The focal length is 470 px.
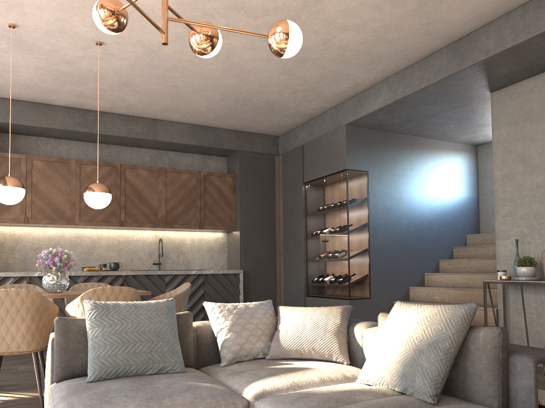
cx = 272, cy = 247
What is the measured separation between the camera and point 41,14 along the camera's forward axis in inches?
151

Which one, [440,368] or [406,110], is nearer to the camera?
[440,368]

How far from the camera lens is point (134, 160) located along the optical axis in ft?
22.4

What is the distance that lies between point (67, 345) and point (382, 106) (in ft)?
13.6

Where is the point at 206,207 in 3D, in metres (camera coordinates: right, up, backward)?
(-0.97, 0.58, -6.94)

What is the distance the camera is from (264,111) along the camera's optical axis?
20.5ft

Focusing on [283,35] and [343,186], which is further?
[343,186]

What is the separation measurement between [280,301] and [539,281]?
391cm

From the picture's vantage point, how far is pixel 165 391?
2.22m

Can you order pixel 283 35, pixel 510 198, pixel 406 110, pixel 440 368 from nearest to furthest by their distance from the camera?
pixel 440 368
pixel 283 35
pixel 510 198
pixel 406 110

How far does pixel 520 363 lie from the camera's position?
6.41 feet

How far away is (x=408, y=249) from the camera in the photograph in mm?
6252

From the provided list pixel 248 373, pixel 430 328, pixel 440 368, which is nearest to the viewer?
pixel 440 368

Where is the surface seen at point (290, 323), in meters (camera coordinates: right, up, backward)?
(0.12, -0.49, -3.02)

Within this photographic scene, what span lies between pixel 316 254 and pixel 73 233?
333 cm

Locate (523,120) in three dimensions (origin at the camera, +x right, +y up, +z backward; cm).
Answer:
(243, 123, -455)

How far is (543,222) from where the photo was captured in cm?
436

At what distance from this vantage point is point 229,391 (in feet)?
7.61

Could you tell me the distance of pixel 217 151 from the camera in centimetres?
714

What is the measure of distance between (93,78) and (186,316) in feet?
11.4

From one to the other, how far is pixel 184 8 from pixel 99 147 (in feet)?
11.0

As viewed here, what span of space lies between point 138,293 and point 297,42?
7.12 feet

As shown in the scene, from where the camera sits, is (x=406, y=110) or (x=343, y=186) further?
(x=343, y=186)
